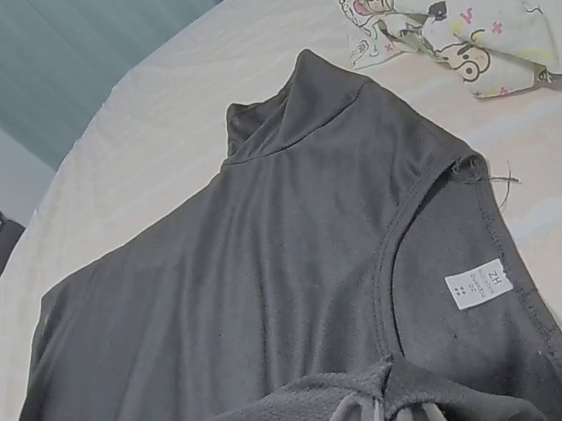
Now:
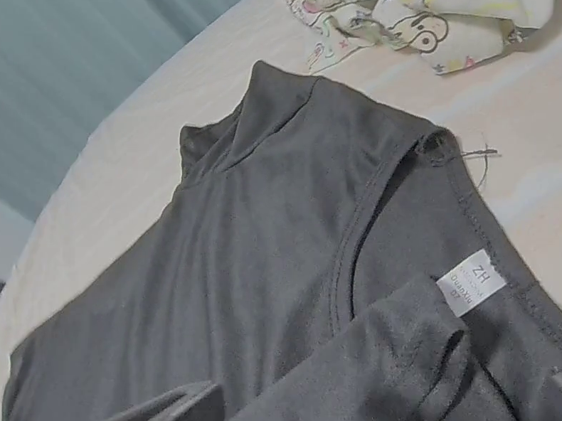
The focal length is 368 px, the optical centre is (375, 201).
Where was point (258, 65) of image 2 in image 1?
[305, 54]
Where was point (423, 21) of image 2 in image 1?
[468, 51]
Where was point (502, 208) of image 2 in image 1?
[516, 227]
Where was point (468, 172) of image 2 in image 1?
[493, 193]
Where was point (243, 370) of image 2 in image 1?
[295, 332]
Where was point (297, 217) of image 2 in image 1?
[345, 209]
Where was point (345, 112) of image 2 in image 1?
[392, 121]
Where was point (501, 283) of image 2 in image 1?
[509, 287]
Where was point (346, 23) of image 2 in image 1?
[395, 31]
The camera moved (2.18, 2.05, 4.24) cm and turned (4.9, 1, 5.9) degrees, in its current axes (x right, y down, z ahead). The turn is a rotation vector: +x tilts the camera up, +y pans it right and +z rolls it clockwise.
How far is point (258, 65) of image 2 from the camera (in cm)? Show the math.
In image 1: (305, 54)
Lens distortion: too large to triangulate
Depth by eye ≈ 36.2 cm
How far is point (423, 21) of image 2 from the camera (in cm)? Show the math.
In image 1: (468, 51)
Lens distortion: too large to triangulate
Depth by eye ≈ 21.4 cm
